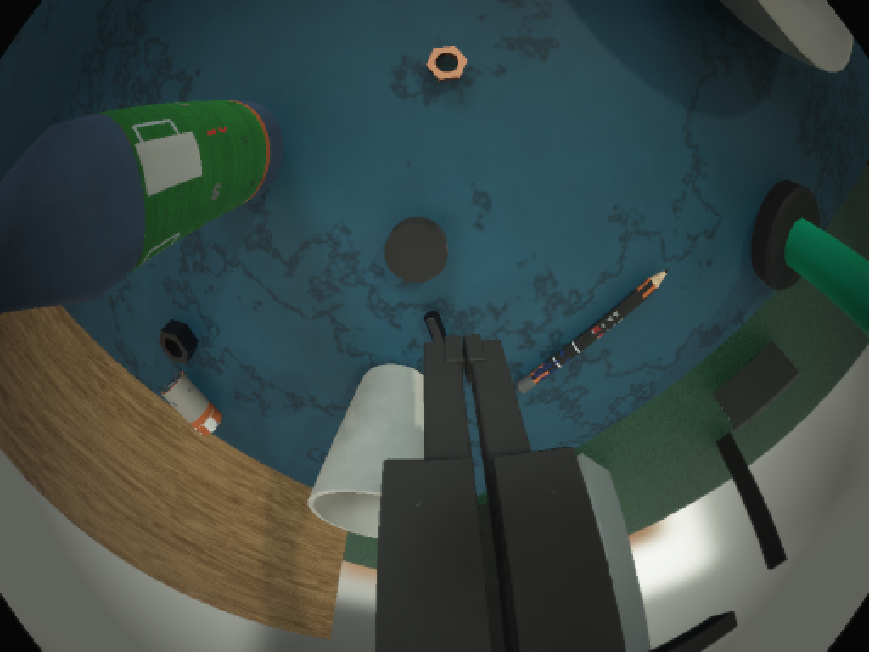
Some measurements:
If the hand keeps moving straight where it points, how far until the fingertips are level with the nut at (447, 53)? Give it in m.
0.061 m
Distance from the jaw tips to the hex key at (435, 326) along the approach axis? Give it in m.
0.053 m
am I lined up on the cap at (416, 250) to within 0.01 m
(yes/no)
no
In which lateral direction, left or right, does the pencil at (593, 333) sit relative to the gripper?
right
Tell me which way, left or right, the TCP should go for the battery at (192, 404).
left
